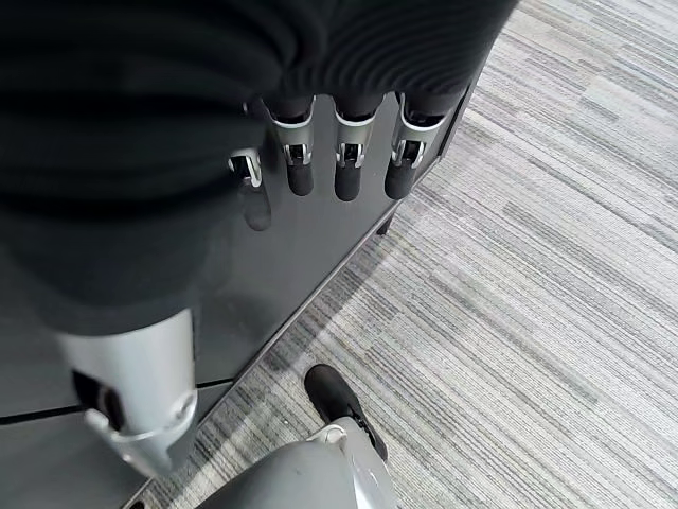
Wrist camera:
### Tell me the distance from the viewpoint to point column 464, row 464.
54 cm

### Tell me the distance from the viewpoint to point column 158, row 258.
6 cm

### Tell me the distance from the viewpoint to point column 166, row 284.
7 cm

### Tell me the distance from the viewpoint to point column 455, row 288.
63 cm

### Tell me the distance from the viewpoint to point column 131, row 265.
6 cm

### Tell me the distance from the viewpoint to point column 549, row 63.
79 cm

